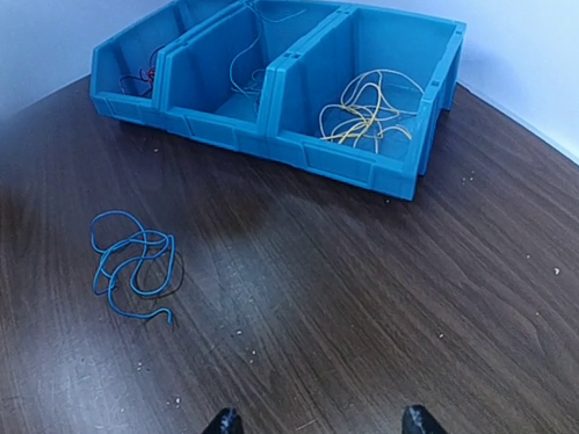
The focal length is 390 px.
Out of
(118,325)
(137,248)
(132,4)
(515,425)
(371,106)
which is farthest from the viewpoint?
(132,4)

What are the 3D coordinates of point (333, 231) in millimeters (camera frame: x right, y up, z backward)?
(41, -14, -368)

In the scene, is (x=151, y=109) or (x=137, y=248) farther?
(x=151, y=109)

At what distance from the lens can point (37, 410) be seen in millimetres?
273

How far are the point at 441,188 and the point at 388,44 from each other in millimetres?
218

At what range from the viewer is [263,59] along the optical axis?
0.578 metres

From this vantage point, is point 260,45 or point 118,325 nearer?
point 118,325

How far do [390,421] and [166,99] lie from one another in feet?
1.322

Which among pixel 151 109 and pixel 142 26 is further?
pixel 142 26

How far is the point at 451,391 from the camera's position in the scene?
0.838 feet

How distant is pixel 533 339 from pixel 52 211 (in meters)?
0.535

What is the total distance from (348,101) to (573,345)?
38.3cm

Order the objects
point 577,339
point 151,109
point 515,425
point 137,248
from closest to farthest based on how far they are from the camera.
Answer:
point 515,425
point 577,339
point 137,248
point 151,109

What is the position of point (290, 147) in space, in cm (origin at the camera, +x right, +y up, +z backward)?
(0.1, 6.7, -38.1)

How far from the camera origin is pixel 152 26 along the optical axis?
1.782 ft

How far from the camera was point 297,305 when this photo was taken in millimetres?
322

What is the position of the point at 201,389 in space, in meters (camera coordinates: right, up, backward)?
(-0.070, -0.133, -0.281)

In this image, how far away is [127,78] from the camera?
53.6 cm

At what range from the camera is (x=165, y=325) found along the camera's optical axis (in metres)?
0.321

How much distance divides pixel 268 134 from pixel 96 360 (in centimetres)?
26.7

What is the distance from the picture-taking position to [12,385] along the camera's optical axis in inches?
11.37

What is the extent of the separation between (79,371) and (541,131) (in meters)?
0.612

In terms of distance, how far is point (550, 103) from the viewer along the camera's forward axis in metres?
0.423
